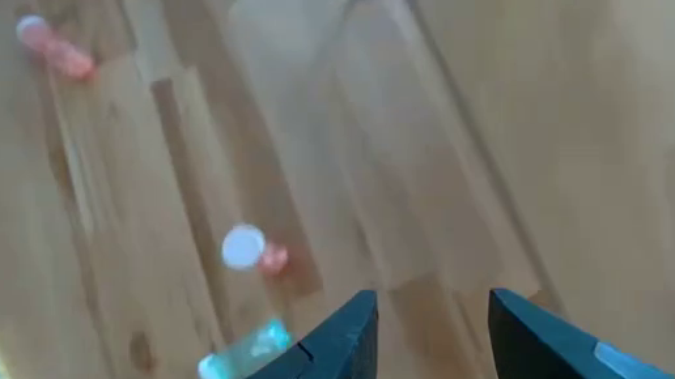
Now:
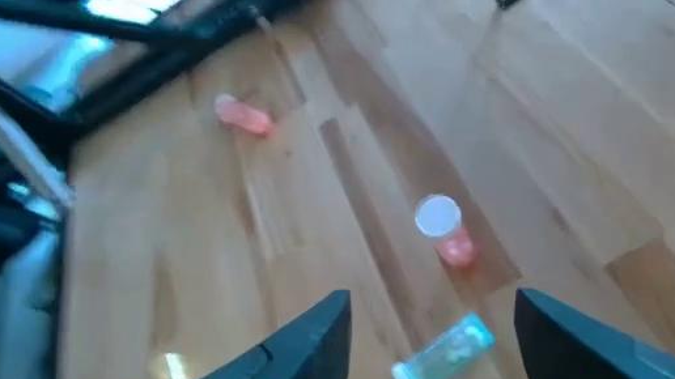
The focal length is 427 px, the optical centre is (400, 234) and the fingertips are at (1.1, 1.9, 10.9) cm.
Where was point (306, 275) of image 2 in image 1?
[128, 255]
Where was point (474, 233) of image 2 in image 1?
[290, 239]
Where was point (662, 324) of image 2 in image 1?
[421, 348]
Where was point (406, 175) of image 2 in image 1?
[236, 165]
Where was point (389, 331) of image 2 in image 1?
[204, 321]
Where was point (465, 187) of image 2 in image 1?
[288, 188]
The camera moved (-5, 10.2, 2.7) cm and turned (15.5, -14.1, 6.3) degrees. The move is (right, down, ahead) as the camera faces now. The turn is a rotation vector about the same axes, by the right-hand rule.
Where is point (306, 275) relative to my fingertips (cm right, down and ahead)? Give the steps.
In image 1: (128, 255)
Lens distortion: small
Without the rotation = (128, 255) rotated by (-15.5, 14.1, -6.3) degrees = (257, 389)
Disparity in y = 389 - 275 = 114 px
Pixels from centre = 389 - 234 = 155 px
Depth = (focal length * move down - pixels from centre * move ahead) / disparity = (427 * 10.2 - 155 * 2.7) / 114 = (4355.4 - 418.5) / 114 = 3936.9 / 114 = 34.5 cm
Right of the camera = (x - centre x) * depth / focal length = (306 - 400) * 34.5 / 427 = -7.6 cm
Down from the camera = (y - centre y) * depth / focal length = (275 - 234) * 34.5 / 427 = 3.3 cm
Offset = (right, down, depth) - fingertips = (-7.6, 3.3, 34.5) - (1.1, 1.9, 10.9) = (-8.7, 1.4, 23.6) cm
Would the fingertips close on that exact spot? no
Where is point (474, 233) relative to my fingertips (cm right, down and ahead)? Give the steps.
In image 1: (290, 239)
Lens distortion: small
Without the rotation = (290, 239) rotated by (-15.5, 14.1, -6.3) degrees = (403, 363)
Disparity in y = 363 - 233 = 130 px
Pixels from centre = 363 - 234 = 129 px
Depth = (focal length * move down - pixels from centre * move ahead) / disparity = (427 * 10.2 - 129 * 2.7) / 130 = (4355.4 - 348.3) / 130 = 4007.1 / 130 = 30.8 cm
Right of the camera = (x - centre x) * depth / focal length = (474 - 400) * 30.8 / 427 = 5.3 cm
Down from the camera = (y - centre y) * depth / focal length = (233 - 234) * 30.8 / 427 = -0.1 cm
Offset = (right, down, depth) - fingertips = (5.3, -0.1, 30.8) - (1.1, 1.9, 10.9) = (4.2, -2.0, 19.9) cm
Would the fingertips close on that exact spot? no
